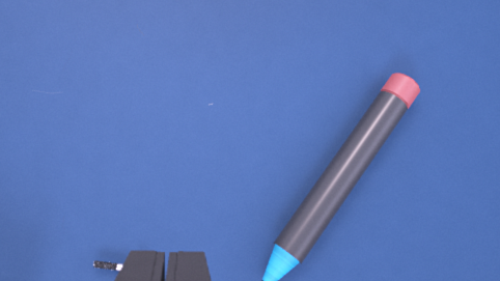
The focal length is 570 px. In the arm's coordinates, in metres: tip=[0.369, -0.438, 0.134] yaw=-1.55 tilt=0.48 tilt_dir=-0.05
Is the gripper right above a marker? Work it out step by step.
Marker: at (339, 177)
Going straight down, the gripper lands at: (174, 249)
Offset right in the picture ≈ 0.064 m
Offset up in the picture ≈ 0.029 m
Picture right, in the arm's axes = (cos(yaw), sin(yaw)) = (cos(-1.55), sin(-1.55)) = (0.021, -1.000)
Picture up, in the arm's axes = (-sin(yaw), cos(yaw)) = (1.000, 0.021)
Move = offset right × picture right + offset up × picture up = 0.064 × (0.021, -1.000) + 0.029 × (1.000, 0.021) = (0.030, -0.063) m
Target = tip + move = (0.369, -0.438) + (0.030, -0.063) = (0.399, -0.501) m
Distance to move = √(0.030² + (-0.063)²) = 0.070 m
Lined up (within 0.02 m)? 0.070 ≥ 0.02, so no
